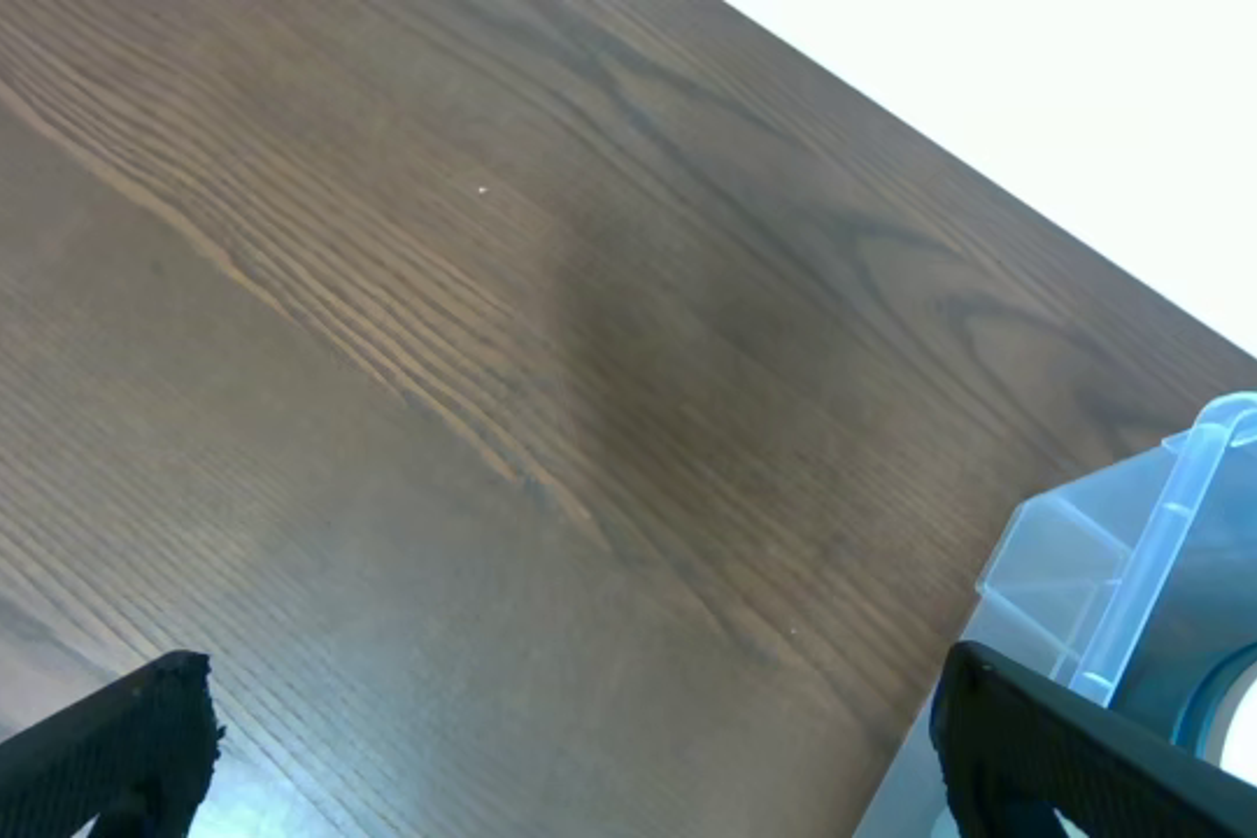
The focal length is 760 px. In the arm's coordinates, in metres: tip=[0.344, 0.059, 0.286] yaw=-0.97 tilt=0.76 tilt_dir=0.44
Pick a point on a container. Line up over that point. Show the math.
Container: at (1155, 543)
Where the gripper would land: (466, 657)
Gap right in the image ≈ 0.258 m
Gap up in the image ≈ 0.044 m
Image right, in the arm's axes = (cos(yaw), sin(yaw)) = (cos(-0.97), sin(-0.97)) = (0.565, -0.825)
Image up, in the arm's axes = (-sin(yaw), cos(yaw)) = (0.825, 0.565)
Move = gap right · image right + gap up · image up = 0.258 · (0.565, -0.825) + 0.044 · (0.825, 0.565) = (0.182, -0.188) m
Goal = tip + move = (0.344, 0.059) + (0.182, -0.188) = (0.526, -0.129) m
Length of the move = √(0.182² + (-0.188)²) = 0.262 m
Lined up before the move (within 0.02 m)? 0.262 ≥ 0.02, so no
